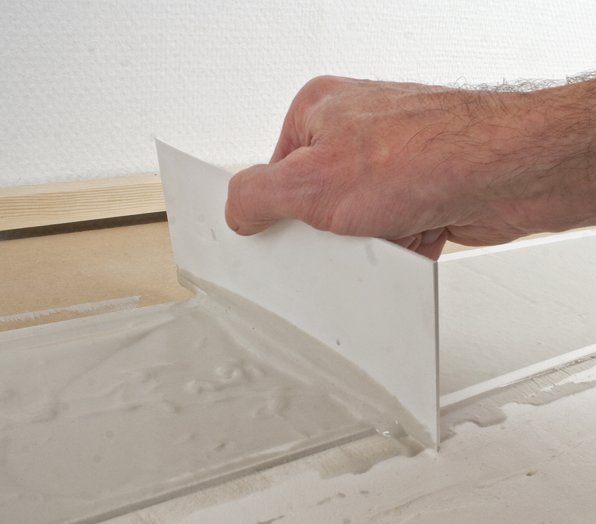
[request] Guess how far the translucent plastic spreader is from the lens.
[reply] Roughly 394mm.
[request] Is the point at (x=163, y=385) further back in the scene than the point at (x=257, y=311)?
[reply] No.
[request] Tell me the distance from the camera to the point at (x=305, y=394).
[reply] Roughly 385mm.
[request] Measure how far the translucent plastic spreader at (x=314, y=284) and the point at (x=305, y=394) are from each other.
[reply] Roughly 58mm.
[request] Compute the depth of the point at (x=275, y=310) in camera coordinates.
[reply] Roughly 432mm.
